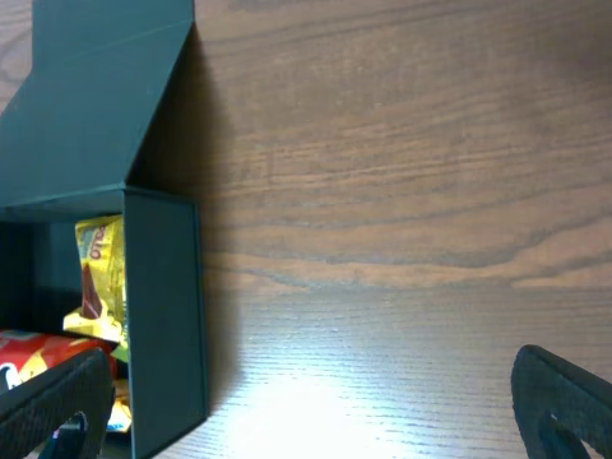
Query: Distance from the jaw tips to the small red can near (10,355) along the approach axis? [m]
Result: 0.179 m
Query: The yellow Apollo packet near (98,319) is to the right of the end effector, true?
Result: no
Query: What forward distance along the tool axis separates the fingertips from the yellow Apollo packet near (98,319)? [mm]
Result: 195 mm
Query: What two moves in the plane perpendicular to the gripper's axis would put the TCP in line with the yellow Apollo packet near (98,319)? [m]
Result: 0.167 m to the left and 0.132 m down
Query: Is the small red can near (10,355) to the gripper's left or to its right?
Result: left
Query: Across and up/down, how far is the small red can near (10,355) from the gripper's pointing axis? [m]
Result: 0.234 m to the left and 0.155 m down
